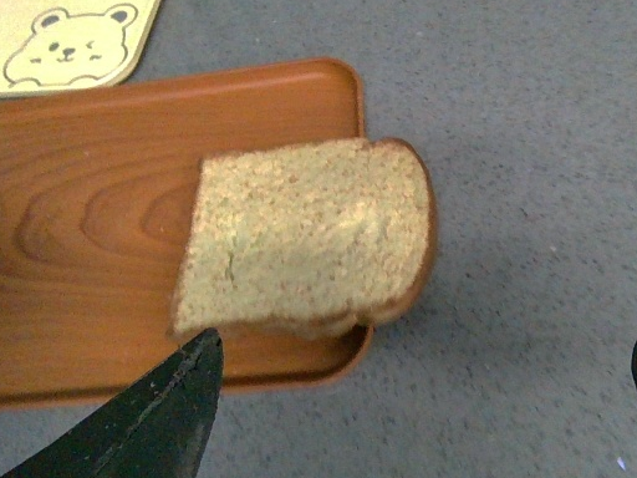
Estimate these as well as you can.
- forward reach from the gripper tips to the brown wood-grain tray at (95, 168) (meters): 0.239
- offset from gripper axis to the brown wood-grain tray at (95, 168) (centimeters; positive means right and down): (-21.0, 6.1)
